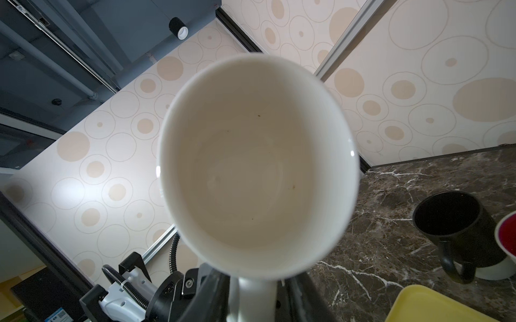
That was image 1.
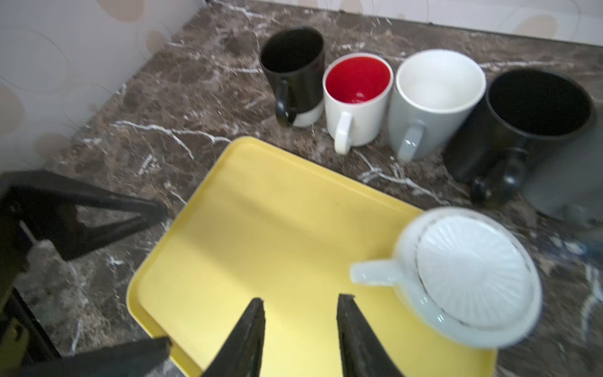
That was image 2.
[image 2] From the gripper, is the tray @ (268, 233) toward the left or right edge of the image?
Left.
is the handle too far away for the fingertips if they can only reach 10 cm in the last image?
Yes.
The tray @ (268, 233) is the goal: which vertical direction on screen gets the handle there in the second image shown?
Down.
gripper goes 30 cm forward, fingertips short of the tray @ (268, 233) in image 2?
No.
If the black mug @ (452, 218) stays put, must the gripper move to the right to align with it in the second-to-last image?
Yes.
